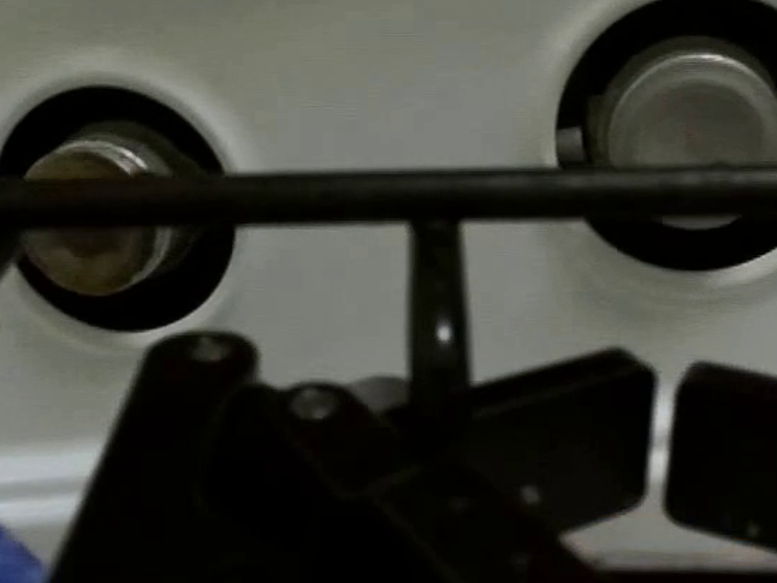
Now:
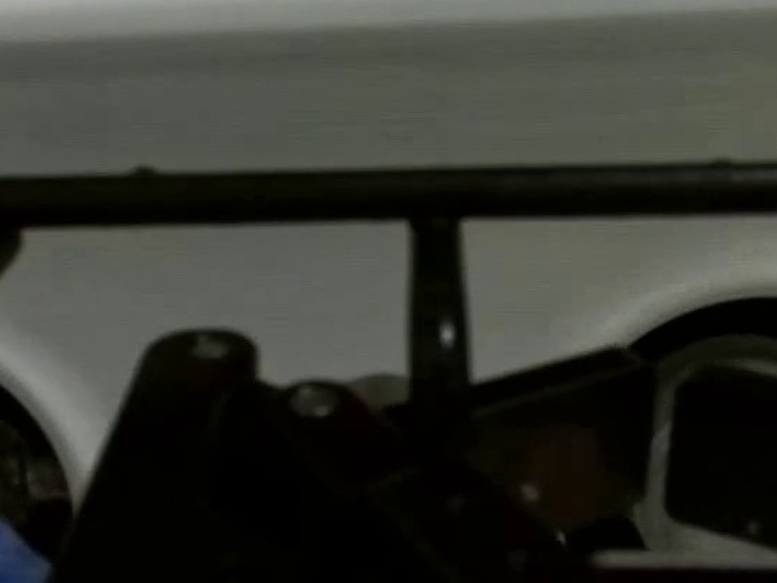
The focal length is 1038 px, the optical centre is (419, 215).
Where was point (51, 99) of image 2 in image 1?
out of view
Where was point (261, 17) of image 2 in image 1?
out of view
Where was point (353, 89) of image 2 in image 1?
out of view
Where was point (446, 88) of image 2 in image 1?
out of view
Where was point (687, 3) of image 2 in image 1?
out of view
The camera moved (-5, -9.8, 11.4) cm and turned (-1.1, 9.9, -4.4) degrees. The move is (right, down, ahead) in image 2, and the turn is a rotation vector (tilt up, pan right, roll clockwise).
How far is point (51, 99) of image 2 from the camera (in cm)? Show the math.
Same point in image 1: out of view, so can't triangulate
Depth by eye ≈ 22.6 cm
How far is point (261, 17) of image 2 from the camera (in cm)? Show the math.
Same point in image 1: out of view, so can't triangulate
Depth by eye ≈ 21.2 cm
